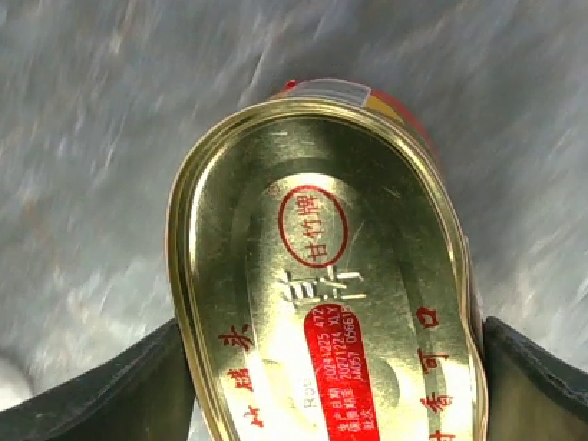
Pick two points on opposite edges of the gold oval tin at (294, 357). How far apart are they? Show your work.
Actual span: about 7.1 cm
Opposite edges: (195, 383), (475, 310)
Span in the image = sqrt((475 - 195)^2 + (383 - 310)^2) = 289 px
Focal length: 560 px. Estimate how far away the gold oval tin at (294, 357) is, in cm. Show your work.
Depth = focal length * actual span / span in the image = 560 * 7.1 / 289 = 13.8 cm
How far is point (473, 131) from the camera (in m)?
0.150
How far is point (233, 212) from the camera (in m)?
0.126
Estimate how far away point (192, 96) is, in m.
0.154
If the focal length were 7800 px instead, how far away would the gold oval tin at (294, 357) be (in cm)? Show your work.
Depth = focal length * actual span / span in the image = 7800 * 7.1 / 289 = 191.6 cm
